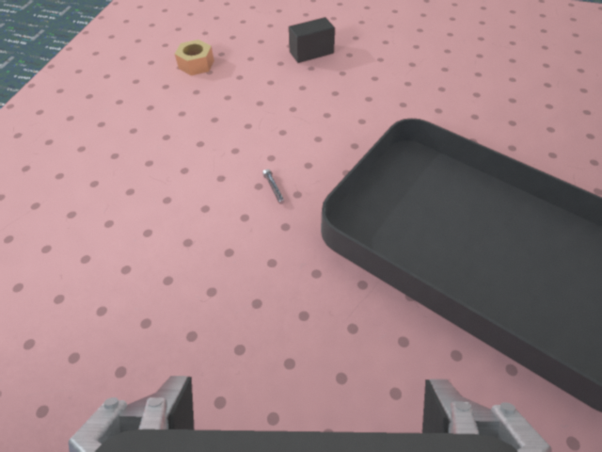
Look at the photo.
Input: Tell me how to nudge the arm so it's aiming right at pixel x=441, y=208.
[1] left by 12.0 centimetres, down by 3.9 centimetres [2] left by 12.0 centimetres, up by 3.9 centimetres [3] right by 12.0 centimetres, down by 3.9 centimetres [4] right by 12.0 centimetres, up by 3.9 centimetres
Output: 4
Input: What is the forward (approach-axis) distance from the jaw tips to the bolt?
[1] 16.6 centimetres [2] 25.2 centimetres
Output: 2
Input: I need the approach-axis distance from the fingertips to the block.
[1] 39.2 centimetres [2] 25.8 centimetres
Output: 1
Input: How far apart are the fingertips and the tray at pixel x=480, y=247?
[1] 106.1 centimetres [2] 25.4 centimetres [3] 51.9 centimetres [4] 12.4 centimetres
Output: 2
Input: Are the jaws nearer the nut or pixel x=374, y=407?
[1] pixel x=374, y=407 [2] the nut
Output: 1
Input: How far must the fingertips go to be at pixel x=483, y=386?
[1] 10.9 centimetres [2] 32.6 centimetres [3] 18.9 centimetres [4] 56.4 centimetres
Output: 3
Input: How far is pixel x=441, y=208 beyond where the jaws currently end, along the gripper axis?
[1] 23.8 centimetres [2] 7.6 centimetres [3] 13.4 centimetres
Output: 1
